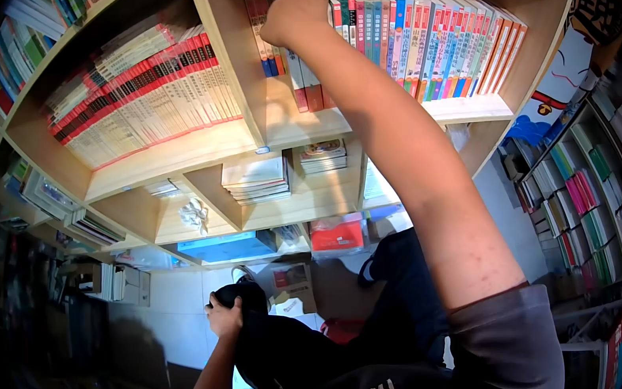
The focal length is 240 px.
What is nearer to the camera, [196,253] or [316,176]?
[316,176]

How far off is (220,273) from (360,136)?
1.196 meters

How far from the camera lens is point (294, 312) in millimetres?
1001

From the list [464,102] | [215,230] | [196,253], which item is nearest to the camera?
[464,102]

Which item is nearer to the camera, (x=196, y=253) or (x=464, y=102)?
(x=464, y=102)

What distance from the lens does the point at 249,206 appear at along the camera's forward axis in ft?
2.716

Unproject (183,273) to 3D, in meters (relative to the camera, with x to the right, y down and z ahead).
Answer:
(-0.750, 0.450, 1.229)

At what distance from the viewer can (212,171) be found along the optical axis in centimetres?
64.3

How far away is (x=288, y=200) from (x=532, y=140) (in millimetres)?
1260

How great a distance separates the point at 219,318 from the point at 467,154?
903 millimetres

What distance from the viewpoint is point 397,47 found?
1.140 ft

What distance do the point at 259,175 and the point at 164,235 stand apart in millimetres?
489

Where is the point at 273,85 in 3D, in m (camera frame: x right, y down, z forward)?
(-0.094, -0.259, 0.539)

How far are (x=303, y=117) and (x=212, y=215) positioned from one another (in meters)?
0.544

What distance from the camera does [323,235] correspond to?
956 millimetres

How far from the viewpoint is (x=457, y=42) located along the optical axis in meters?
0.327

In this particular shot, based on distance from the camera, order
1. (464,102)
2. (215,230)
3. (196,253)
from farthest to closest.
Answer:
(196,253)
(215,230)
(464,102)

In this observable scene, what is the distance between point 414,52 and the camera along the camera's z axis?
1.163 feet

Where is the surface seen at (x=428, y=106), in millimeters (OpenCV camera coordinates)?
(252, -192, 458)

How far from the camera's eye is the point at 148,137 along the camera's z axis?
1.577 feet

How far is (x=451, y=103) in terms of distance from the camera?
17.97 inches

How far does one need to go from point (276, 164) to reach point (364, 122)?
1.624 ft
